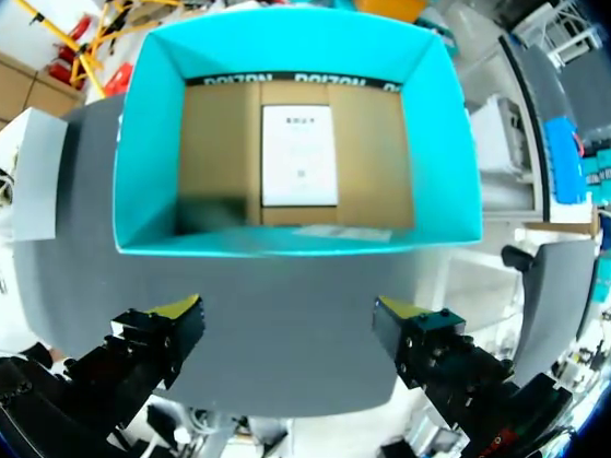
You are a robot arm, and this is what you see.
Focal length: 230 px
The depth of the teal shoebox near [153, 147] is 24.6 cm.
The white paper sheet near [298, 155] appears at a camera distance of 34.2 cm.
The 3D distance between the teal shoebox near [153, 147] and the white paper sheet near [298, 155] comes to 21.4 cm.
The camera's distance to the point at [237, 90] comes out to 32.7 cm.
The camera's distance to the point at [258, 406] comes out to 36.2 cm.
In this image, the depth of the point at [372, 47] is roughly 24.6 cm.
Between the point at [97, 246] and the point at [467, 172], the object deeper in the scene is the point at [97, 246].
